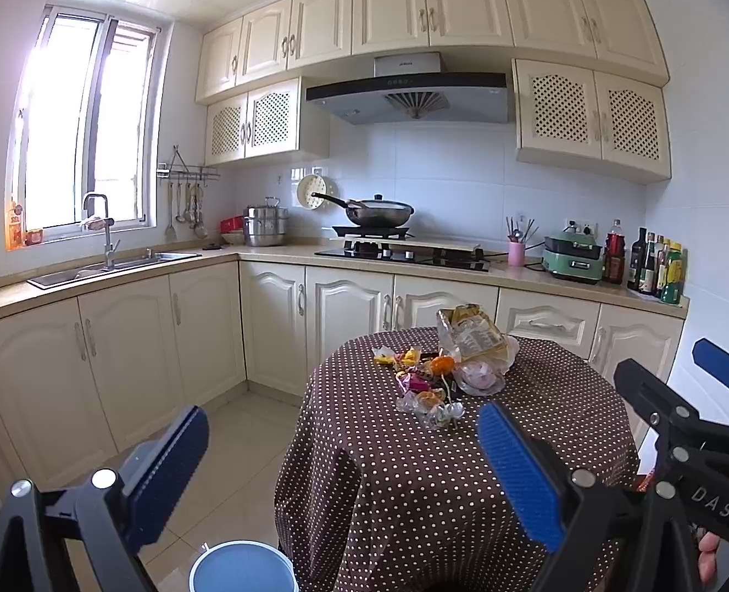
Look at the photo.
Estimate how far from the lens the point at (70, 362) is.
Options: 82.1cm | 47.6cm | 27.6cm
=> 82.1cm
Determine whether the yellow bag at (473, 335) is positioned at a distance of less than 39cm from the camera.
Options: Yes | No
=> No
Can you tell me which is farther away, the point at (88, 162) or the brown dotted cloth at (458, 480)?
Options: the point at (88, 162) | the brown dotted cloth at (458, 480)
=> the point at (88, 162)
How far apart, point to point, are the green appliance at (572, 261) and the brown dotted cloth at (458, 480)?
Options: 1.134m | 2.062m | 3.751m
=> 1.134m
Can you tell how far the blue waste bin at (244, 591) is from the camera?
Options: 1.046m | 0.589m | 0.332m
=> 0.589m
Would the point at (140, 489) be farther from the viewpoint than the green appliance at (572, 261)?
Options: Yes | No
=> No
